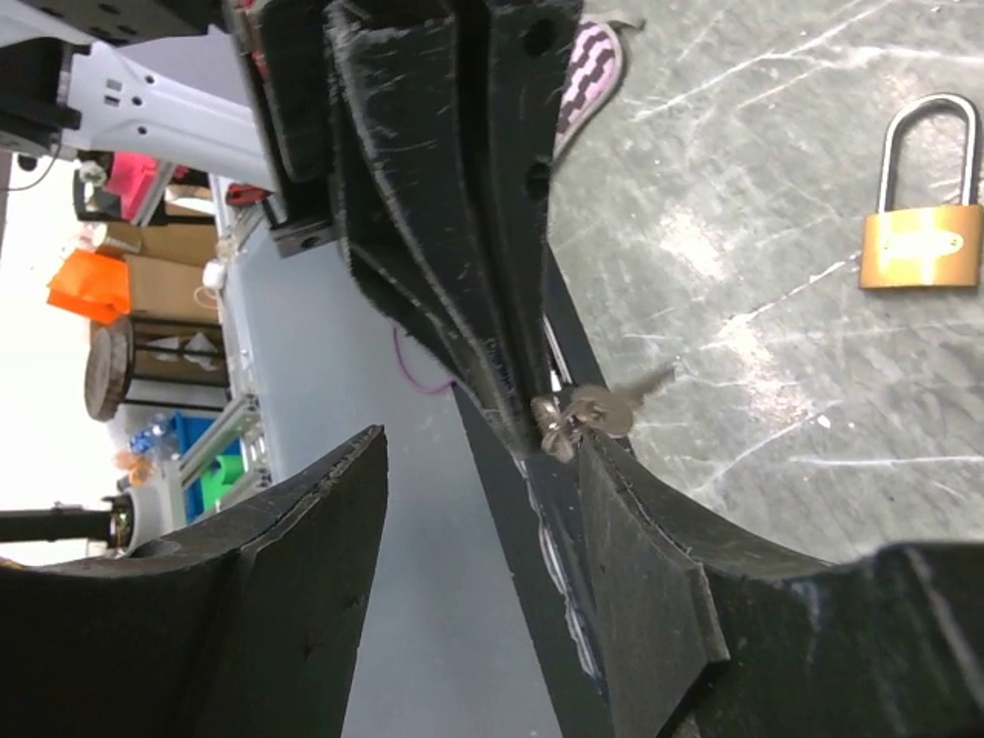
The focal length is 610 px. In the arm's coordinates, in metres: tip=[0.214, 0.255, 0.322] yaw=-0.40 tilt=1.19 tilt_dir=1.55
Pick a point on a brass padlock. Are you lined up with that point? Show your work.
Brass padlock: at (917, 246)
Where the gripper would land if lowered vertically: (551, 443)
Gap right in the picture ~ 0.058 m
Gap up in the picture ~ 0.118 m
Picture right, in the arm's axes = (cos(yaw), sin(yaw)) = (cos(-0.40), sin(-0.40)) = (0.921, -0.389)
Picture up, in the arm's axes = (-sin(yaw), cos(yaw)) = (0.389, 0.921)
Move = gap right * picture right + gap up * picture up = 0.058 * (0.921, -0.389) + 0.118 * (0.389, 0.921) = (0.099, 0.086) m
Goal = tip + move = (0.214, 0.255) + (0.099, 0.086) = (0.313, 0.341) m
Distance to move = sqrt(0.099**2 + 0.086**2) = 0.131 m
Lined up (within 0.02 m)? 0.131 >= 0.02, so no
